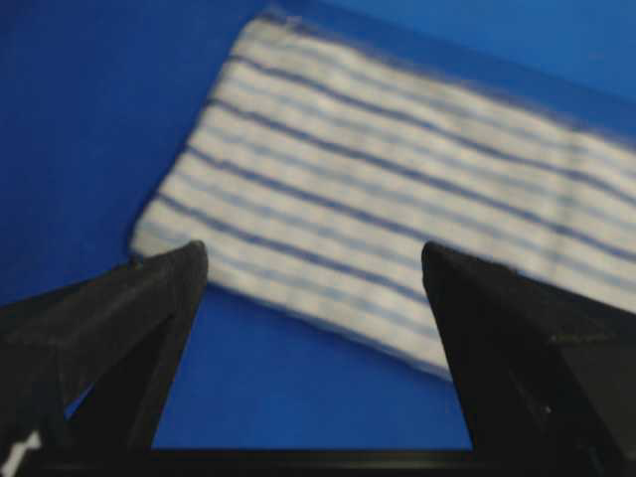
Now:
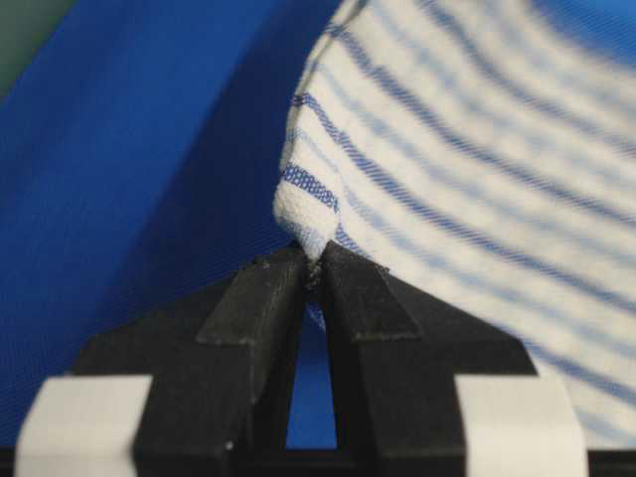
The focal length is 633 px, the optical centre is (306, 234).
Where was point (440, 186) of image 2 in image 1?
[239, 145]
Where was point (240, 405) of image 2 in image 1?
on the gripper
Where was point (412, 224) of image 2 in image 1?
[218, 173]
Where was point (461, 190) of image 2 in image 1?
[255, 147]
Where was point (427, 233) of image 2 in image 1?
[229, 179]
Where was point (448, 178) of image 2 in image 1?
[245, 138]
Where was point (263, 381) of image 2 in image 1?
on the gripper
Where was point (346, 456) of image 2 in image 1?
on the gripper
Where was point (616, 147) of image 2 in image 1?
[371, 110]
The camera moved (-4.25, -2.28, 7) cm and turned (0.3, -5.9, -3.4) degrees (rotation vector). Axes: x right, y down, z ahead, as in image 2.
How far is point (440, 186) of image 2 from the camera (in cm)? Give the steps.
In image 1: (239, 145)
Lens distortion: small
Without the rotation = (239, 145) rotated by (-0.3, 5.9, 3.4) degrees = (310, 147)
Disparity in x = 310 − 440 = -130 px
Pixels from centre = 310 − 306 = 4 px
Depth = (focal length × move right − pixels from centre × move ahead) / disparity = (633 × (-4.25) − 4 × 7) / (-130) = (-2690.25 − 28) / (-130) = -2718.25 / (-130) = 20.9 cm
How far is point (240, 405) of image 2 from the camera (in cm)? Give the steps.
In image 1: it moves with the camera, so can't triangulate
Estimated depth ≈ 7.8 cm
